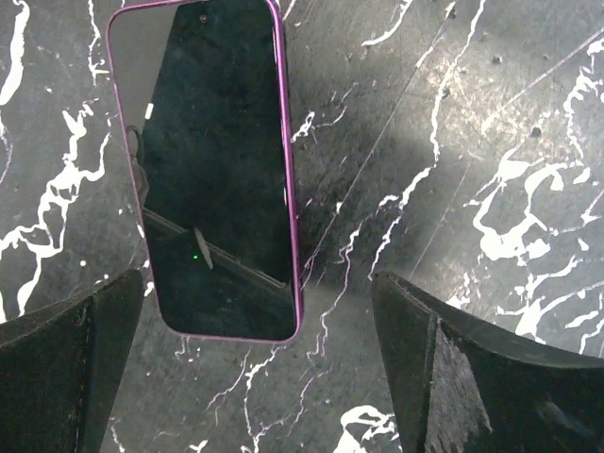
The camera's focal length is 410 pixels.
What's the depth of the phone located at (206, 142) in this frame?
0.163 m
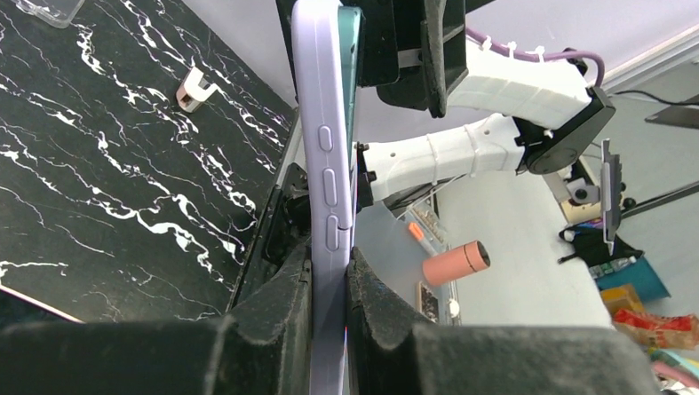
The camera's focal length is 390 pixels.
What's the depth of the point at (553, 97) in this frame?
0.402 m
